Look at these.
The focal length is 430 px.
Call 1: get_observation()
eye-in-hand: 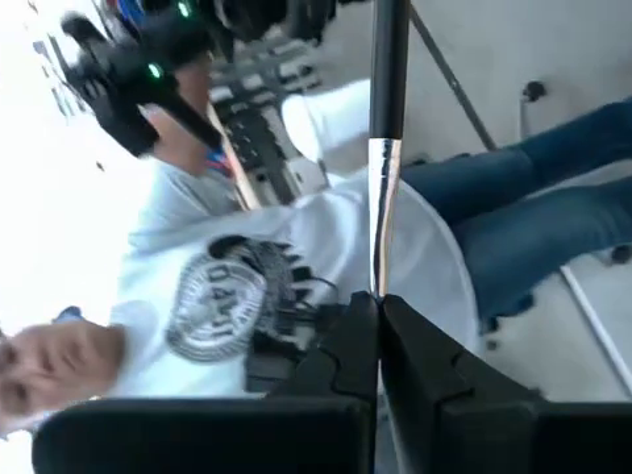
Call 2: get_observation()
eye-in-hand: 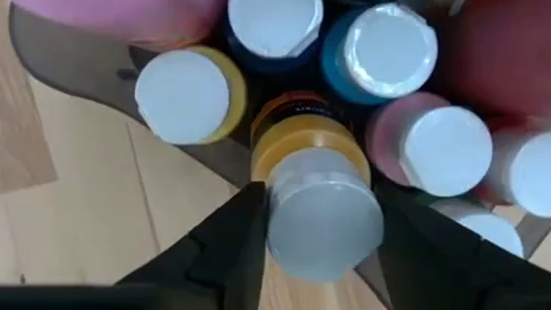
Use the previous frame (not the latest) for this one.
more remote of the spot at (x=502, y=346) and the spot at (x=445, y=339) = The spot at (x=502, y=346)
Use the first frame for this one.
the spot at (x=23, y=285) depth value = 2.20 m
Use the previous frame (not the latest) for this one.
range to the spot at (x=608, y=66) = 1.16 m
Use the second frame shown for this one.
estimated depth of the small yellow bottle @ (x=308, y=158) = 0.11 m
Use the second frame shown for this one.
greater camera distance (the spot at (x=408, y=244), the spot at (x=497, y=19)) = The spot at (x=497, y=19)
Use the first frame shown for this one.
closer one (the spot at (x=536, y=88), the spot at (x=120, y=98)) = The spot at (x=120, y=98)
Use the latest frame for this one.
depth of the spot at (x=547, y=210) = 0.13 m
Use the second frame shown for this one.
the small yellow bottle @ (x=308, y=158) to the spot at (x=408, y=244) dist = 0.03 m
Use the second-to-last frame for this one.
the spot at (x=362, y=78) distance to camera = 2.62 m
